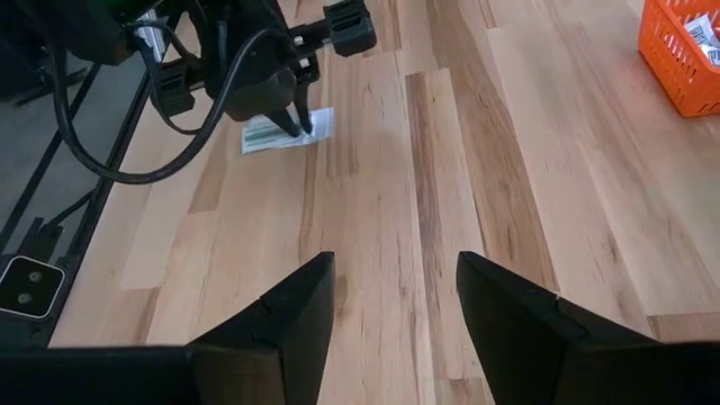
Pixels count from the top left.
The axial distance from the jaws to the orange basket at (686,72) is 18 cm.
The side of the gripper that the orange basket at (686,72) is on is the right.
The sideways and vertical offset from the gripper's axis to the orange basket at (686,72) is 22 cm right and 5 cm up.
